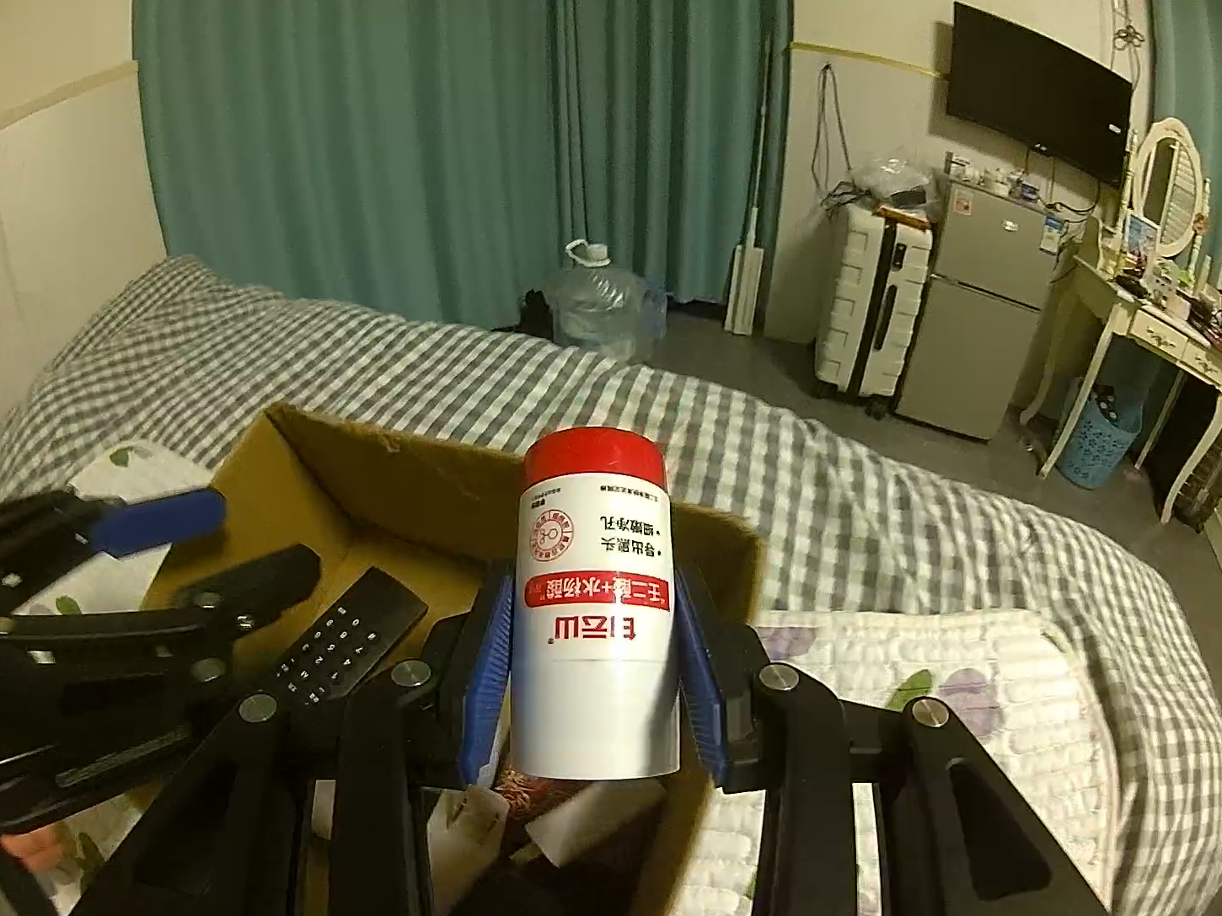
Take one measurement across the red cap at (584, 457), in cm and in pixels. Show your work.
Actual span: about 3.1 cm
Opposite edges: (525, 456), (662, 459)
Span in pixels = sqrt((662 - 525)^2 + (459 - 456)^2) = 137 px
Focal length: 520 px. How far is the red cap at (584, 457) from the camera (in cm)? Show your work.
Depth = focal length * actual span / span in pixels = 520 * 3.1 / 137 = 11.8 cm
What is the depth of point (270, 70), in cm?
76.7
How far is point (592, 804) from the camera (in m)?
0.16
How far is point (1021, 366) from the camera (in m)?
1.22
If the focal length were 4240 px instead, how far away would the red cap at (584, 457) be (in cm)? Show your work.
Depth = focal length * actual span / span in pixels = 4240 * 3.1 / 137 = 95.9 cm
